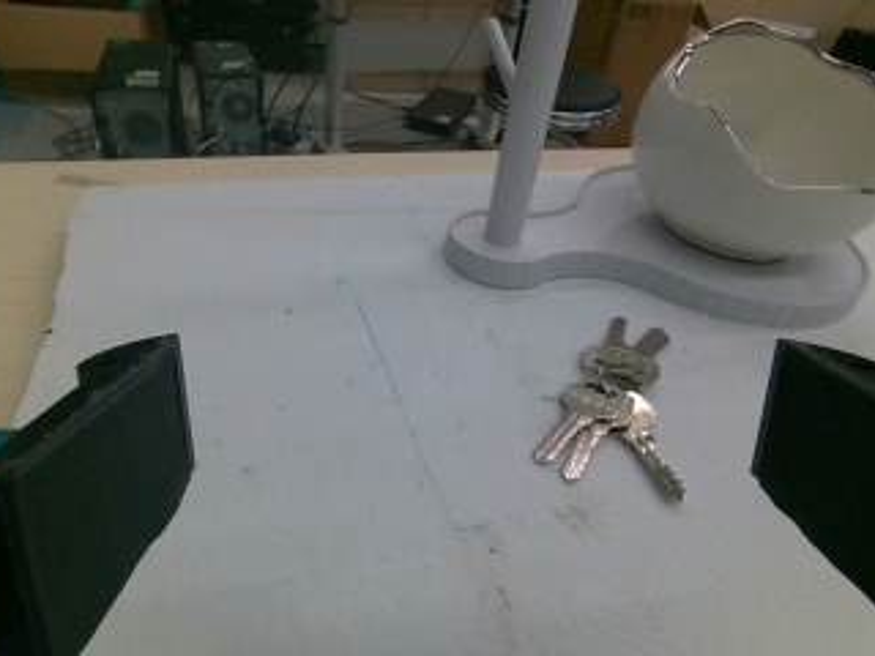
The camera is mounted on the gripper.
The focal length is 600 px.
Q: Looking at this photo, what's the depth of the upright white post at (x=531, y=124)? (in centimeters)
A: 27.6 cm from the camera.
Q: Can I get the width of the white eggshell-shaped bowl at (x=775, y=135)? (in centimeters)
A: It's about 12.7 cm across.
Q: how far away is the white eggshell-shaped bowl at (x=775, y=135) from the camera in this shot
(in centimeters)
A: The camera is 35.8 cm from the white eggshell-shaped bowl at (x=775, y=135).
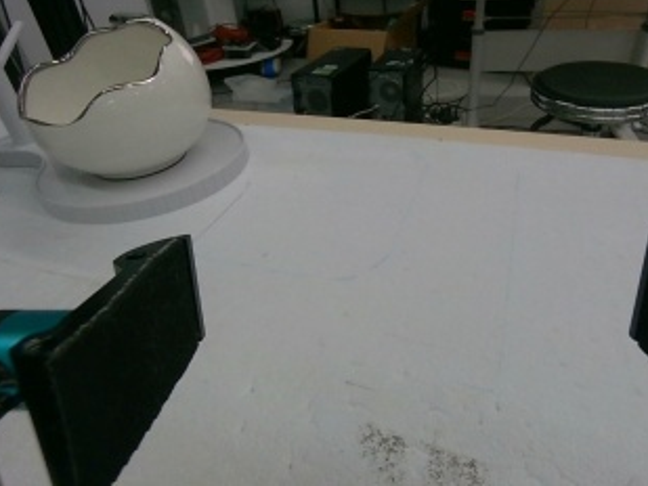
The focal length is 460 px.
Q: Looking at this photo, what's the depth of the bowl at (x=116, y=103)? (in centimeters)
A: 29.4 cm from the camera.
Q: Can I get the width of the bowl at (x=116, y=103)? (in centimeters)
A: It's about 12.2 cm across.
